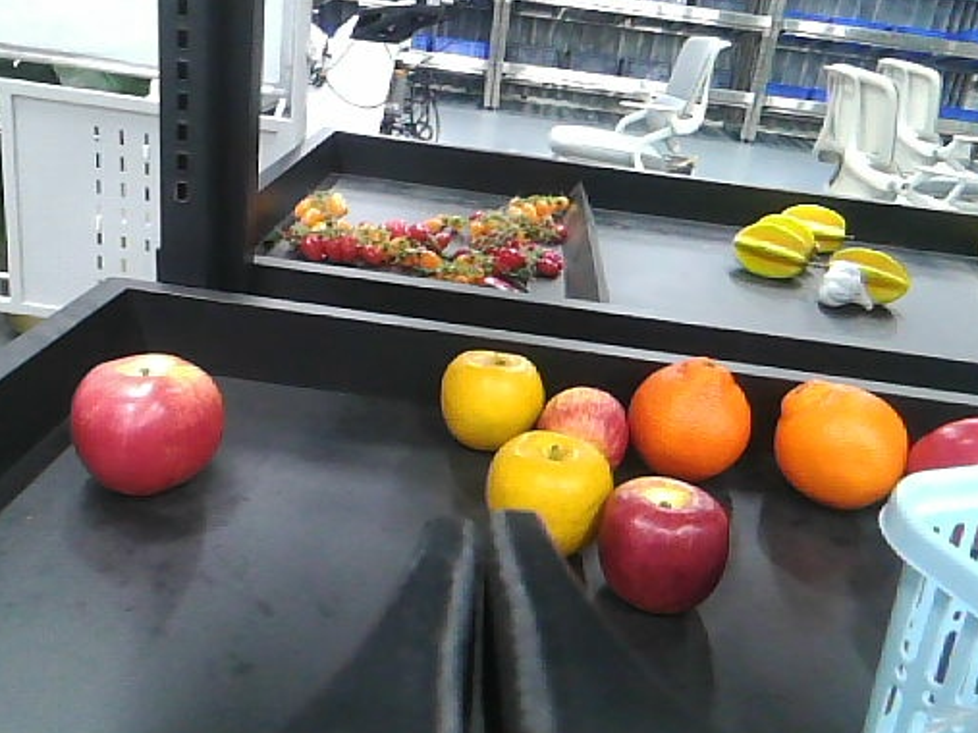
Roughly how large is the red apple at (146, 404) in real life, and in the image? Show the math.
True span: about 9.4 cm
Edge pixels: (146, 353), (146, 494)
Apparent span = 494 - 353 = 141 px
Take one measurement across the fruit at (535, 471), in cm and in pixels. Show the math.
True span: about 7.7 cm
Edge pixels: (500, 449), (599, 513)
Apparent span = sqrt((599 - 500)^2 + (513 - 449)^2) = 118 px
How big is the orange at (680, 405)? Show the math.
True span: about 9.4 cm
Edge pixels: (658, 369), (722, 472)
Apparent span = sqrt((722 - 658)^2 + (472 - 369)^2) = 121 px
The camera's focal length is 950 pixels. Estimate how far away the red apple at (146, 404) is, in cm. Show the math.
Distance = focal length * true span / apparent span = 950 * 9.4 / 141 = 63.3 cm
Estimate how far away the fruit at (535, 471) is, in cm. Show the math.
Distance = focal length * true span / apparent span = 950 * 7.7 / 118 = 62.0 cm
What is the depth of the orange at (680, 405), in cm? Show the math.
Distance = focal length * true span / apparent span = 950 * 9.4 / 121 = 73.8 cm
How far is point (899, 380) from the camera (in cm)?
90.1
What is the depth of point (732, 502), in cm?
73.7
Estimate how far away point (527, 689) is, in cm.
7.8
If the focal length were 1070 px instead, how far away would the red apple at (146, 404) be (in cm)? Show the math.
Distance = focal length * true span / apparent span = 1070 * 9.4 / 141 = 71.3 cm
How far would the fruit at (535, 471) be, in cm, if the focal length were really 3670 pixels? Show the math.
Distance = focal length * true span / apparent span = 3670 * 7.7 / 118 = 239.5 cm
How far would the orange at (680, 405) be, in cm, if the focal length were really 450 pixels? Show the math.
Distance = focal length * true span / apparent span = 450 * 9.4 / 121 = 35.0 cm
